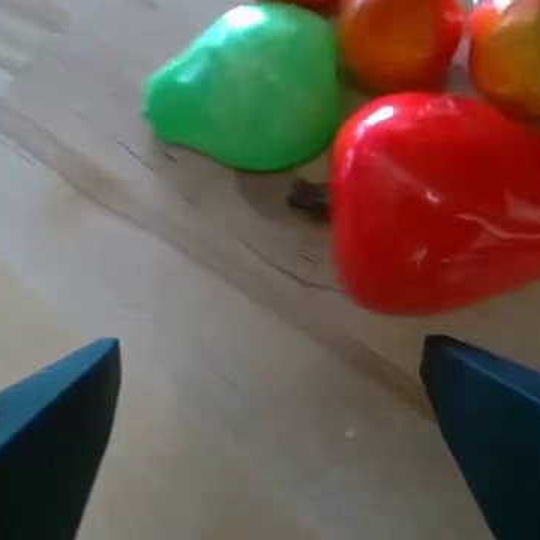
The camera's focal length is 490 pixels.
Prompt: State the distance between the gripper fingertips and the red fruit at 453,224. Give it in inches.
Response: Something like 1.8 in.

